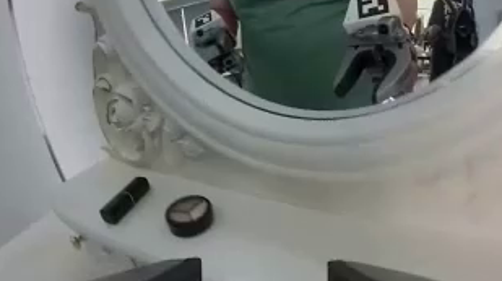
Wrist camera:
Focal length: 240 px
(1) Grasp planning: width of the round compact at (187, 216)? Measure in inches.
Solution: 1.9 inches
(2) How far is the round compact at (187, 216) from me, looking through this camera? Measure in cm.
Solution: 23.8 centimetres
